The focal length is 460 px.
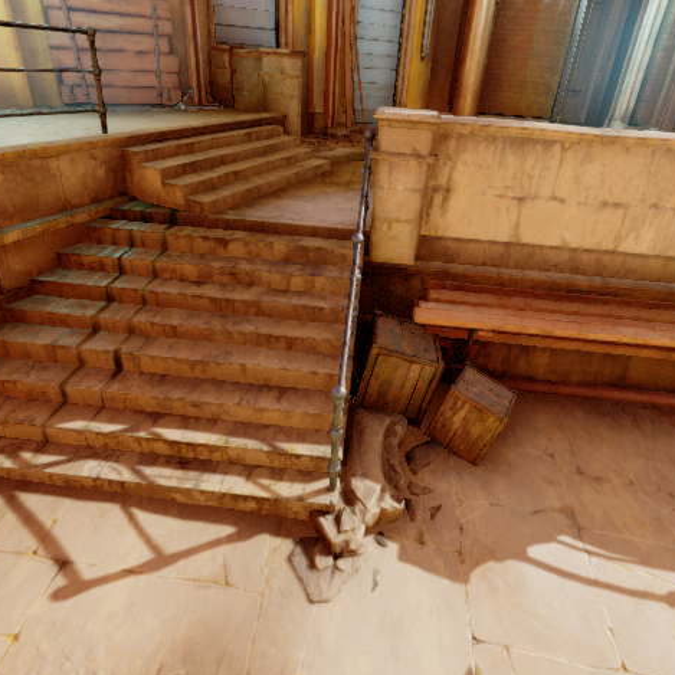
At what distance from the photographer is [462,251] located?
4.80 m

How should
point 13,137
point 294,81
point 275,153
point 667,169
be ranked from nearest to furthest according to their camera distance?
1. point 667,169
2. point 13,137
3. point 275,153
4. point 294,81

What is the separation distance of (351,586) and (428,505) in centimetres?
97

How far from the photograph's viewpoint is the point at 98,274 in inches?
187

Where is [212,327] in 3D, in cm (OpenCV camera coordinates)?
(-116, -11, 433)

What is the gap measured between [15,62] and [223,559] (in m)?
6.92

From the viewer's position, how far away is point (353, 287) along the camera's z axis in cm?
361

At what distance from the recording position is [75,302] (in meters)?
4.59

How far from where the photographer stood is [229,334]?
14.2 ft

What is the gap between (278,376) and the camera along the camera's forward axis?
416 cm

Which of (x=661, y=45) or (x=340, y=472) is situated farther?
(x=661, y=45)

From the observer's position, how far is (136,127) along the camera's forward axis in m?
5.58

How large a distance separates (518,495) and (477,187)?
9.65 feet

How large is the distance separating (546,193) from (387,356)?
7.39 feet

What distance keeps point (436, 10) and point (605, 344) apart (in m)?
8.59

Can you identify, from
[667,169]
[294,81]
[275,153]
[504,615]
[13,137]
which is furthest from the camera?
[294,81]

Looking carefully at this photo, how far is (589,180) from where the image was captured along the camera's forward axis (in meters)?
4.29

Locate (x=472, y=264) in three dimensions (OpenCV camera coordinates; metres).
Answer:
(1.46, -0.81, 4.87)

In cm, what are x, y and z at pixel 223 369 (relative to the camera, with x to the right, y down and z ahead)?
(-101, 26, 418)

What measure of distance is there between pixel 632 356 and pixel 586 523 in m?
2.04

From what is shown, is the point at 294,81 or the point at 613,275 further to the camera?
the point at 294,81

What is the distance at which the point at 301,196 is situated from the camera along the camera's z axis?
5.78 metres

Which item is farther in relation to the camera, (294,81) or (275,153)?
(294,81)
